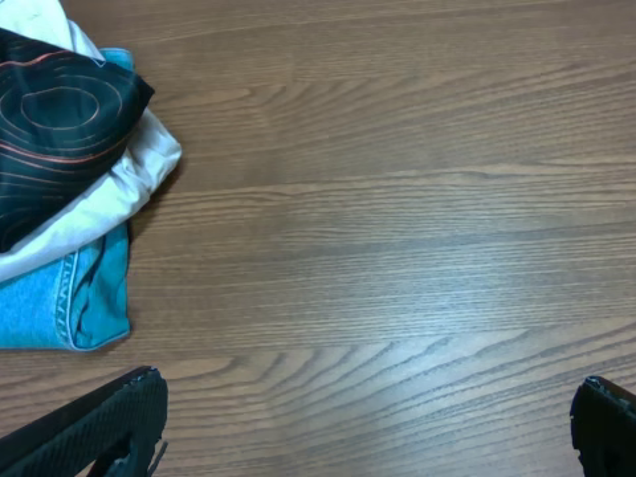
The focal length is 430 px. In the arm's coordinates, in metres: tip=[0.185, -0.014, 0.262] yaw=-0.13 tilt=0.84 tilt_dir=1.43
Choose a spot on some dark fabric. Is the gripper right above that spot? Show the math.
Dark fabric: at (45, 105)
Spot straight below the gripper: (368, 406)
Error right in the picture ≈ -0.239 m
Error up in the picture ≈ 0.202 m
Picture right, in the arm's axes = (cos(yaw), sin(yaw)) = (cos(-0.13), sin(-0.13)) = (0.992, -0.130)
Picture up, in the arm's axes = (-sin(yaw), cos(yaw)) = (0.130, 0.992)
Move = error right × picture right + error up × picture up = -0.239 × (0.992, -0.130) + 0.202 × (0.130, 0.992) = (-0.211, 0.231) m
New position = tip + move = (0.185, -0.014) + (-0.211, 0.231) = (-0.026, 0.217) m
Distance to move = √((-0.211)² + 0.231²) = 0.313 m
Lined up (within 0.02 m)? 0.313 ≥ 0.02, so no
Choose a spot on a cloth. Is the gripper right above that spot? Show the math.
Cloth: at (57, 309)
Spot straight below the gripper: (368, 406)
Error right in the picture ≈ -0.245 m
Error up in the picture ≈ 0.068 m
Picture right, in the arm's axes = (cos(yaw), sin(yaw)) = (cos(-0.13), sin(-0.13)) = (0.992, -0.130)
Picture up, in the arm's axes = (-sin(yaw), cos(yaw)) = (0.130, 0.992)
Move = error right × picture right + error up × picture up = -0.245 × (0.992, -0.130) + 0.068 × (0.130, 0.992) = (-0.234, 0.099) m
New position = tip + move = (0.185, -0.014) + (-0.234, 0.099) = (-0.049, 0.085) m
Distance to move = √((-0.234)² + 0.099²) = 0.254 m
Lined up (within 0.02 m)? 0.254 ≥ 0.02, so no
